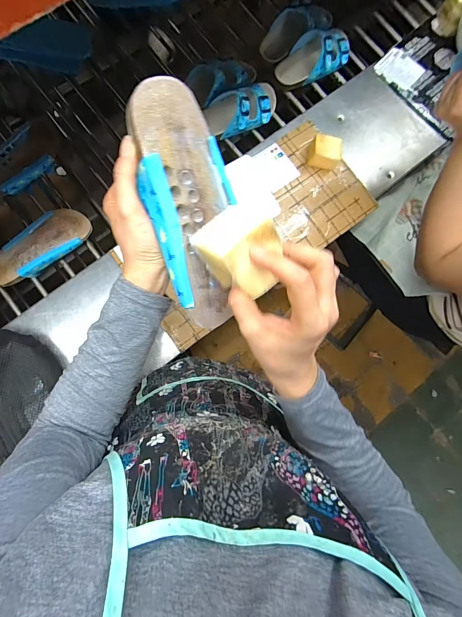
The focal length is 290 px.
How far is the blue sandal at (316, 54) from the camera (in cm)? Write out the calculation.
Edges: (274, 74), (348, 38)
Real span ≈ 18.5 cm
Span in pixels = √((348 - 274)² + (74 - 38)²) = 82 px
Distance from the camera = focal length × real span / span in pixels = 290 × 18.5 / 82 = 65.4 cm
